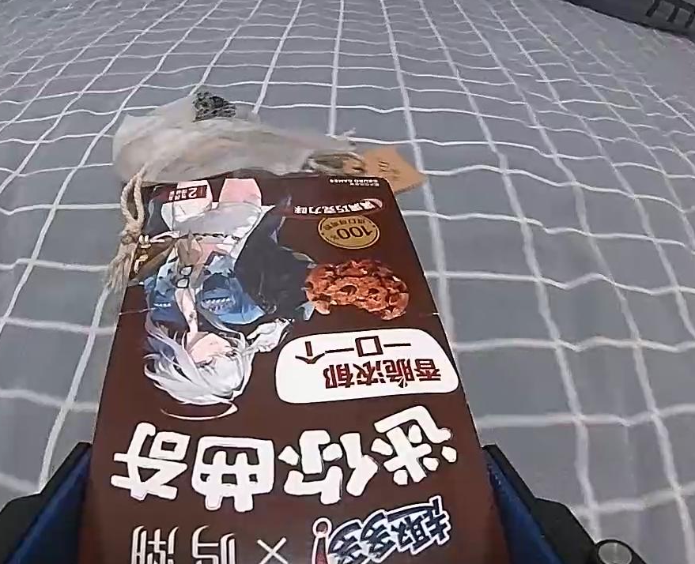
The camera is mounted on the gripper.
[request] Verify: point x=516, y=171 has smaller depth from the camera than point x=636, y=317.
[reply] No.
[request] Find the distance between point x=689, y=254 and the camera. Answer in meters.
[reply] 0.253 metres.
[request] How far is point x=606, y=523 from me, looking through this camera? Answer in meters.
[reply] 0.144 metres.
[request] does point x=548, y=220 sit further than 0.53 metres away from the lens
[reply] No.
